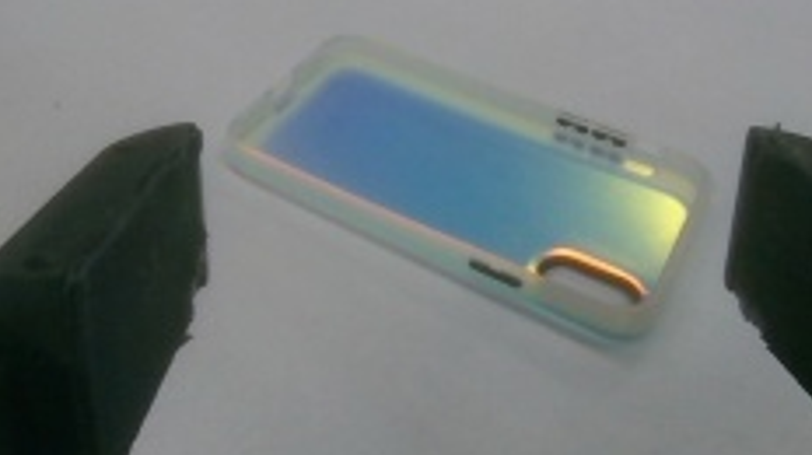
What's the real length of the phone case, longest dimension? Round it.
around 6 in
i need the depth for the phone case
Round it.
around 10 in
